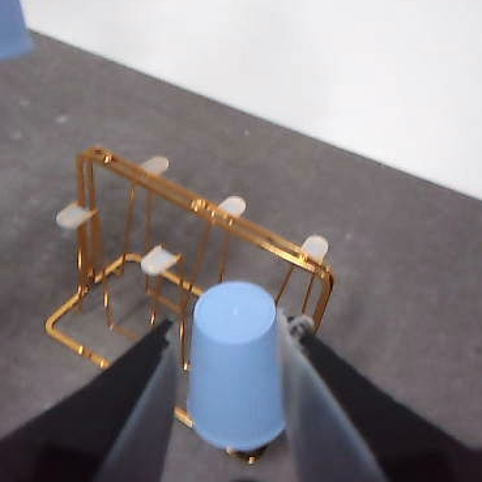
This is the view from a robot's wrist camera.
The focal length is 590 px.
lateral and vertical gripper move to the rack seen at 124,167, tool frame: Left 0.09 m, then down 0.06 m.
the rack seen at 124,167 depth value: 0.49 m.
